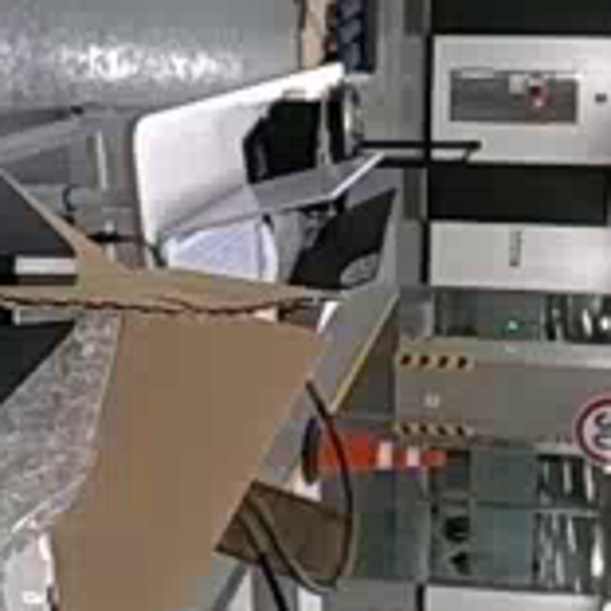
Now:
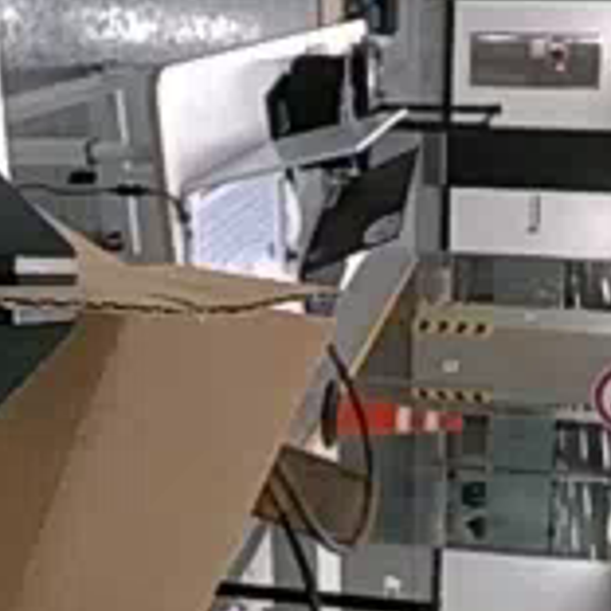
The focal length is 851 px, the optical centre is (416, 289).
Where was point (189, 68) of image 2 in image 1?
[168, 114]
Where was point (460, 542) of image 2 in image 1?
[443, 578]
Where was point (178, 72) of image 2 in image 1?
[156, 118]
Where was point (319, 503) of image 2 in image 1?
[299, 542]
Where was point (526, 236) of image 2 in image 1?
[508, 270]
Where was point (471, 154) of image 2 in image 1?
[452, 189]
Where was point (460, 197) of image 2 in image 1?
[440, 232]
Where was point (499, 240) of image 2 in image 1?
[481, 274]
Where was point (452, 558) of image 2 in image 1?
[435, 594]
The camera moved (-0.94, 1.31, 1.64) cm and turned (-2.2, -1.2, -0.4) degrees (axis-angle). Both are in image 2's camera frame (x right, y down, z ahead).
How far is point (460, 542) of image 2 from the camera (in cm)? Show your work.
Match in image 1: (443, 578)
Lens distortion: small
With the camera's turn undone = (443, 578) rotated by (2.2, 1.2, 0.4) degrees = (459, 542)
Disparity in x = 459 − 460 = -1 px, too small to triangulate
Depth by eye ≈ 1236.4 cm
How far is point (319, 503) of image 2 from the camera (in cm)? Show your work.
Match in image 1: (299, 542)
Lens distortion: small
With the camera's turn undone = (299, 542) rotated by (2.2, 1.2, 0.4) degrees = (317, 505)
Disparity in x = 317 − 319 = -2 px, too small to triangulate
Depth by eye ≈ 222.8 cm
